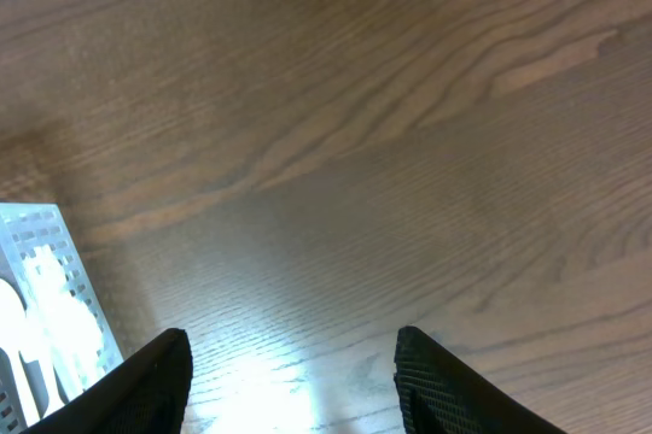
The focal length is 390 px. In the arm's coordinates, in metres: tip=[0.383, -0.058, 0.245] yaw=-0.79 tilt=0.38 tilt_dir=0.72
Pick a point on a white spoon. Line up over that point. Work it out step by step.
White spoon: at (4, 318)
Where the gripper would land: (279, 239)
Offset right in the picture ≈ -0.248 m
Offset up in the picture ≈ -0.073 m
Picture right, in the arm's axes = (cos(yaw), sin(yaw)) = (cos(-0.79), sin(-0.79)) = (0.704, -0.710)
Picture up, in the arm's axes = (-sin(yaw), cos(yaw)) = (0.710, 0.704)
Move = offset right * picture right + offset up * picture up = -0.248 * (0.704, -0.710) + (-0.073) * (0.710, 0.704) = (-0.226, 0.125) m
Goal = tip + move = (0.383, -0.058) + (-0.226, 0.125) = (0.157, 0.067) m
Distance to move = sqrt((-0.226)^2 + 0.125^2) = 0.258 m
Already lined up (within 0.02 m)? 0.258 >= 0.02, so no
